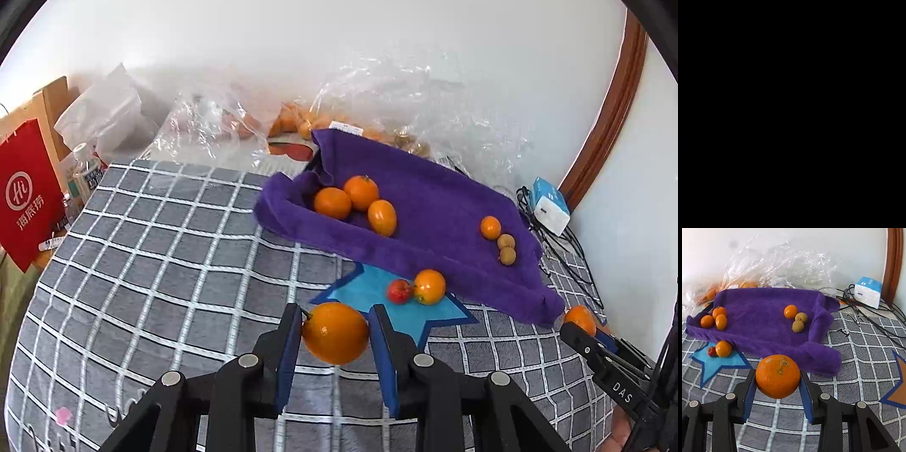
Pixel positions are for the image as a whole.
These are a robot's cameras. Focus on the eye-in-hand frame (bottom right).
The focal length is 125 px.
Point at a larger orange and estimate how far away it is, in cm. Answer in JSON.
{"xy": [777, 379], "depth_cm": 9.8}
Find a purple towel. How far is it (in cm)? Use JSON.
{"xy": [759, 316], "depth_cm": 31.1}
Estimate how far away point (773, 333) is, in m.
0.262
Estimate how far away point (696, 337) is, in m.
0.295
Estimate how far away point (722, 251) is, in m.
0.398
